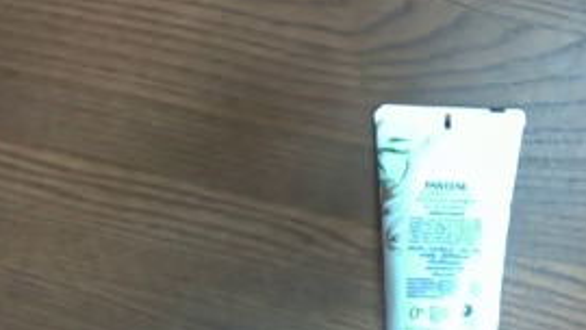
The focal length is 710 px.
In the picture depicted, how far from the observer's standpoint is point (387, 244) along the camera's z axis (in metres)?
0.363

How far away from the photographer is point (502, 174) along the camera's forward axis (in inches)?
14.09

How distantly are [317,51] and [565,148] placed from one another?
0.464ft

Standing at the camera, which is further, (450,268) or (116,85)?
(116,85)

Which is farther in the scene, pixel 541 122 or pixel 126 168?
pixel 126 168

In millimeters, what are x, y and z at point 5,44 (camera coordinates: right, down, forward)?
(-158, -66, 412)

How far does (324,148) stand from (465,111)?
0.256ft

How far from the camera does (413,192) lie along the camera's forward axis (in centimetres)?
35.7

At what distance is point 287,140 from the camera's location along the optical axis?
387 mm

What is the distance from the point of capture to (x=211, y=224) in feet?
1.301

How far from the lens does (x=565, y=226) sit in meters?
0.363

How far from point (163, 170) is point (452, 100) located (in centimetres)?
16.2

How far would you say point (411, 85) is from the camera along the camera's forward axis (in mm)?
374

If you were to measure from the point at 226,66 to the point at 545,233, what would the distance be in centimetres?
19.4

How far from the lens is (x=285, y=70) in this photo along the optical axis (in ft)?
1.264

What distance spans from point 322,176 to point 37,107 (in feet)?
0.538

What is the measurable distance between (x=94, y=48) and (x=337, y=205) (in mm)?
159

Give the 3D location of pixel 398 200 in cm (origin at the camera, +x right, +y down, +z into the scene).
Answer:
(5.5, 1.9, 35.9)

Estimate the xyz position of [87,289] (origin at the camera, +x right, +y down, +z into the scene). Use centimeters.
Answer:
(-11.5, 7.1, 41.1)

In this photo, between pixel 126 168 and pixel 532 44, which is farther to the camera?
pixel 126 168

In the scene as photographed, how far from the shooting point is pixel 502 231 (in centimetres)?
35.7
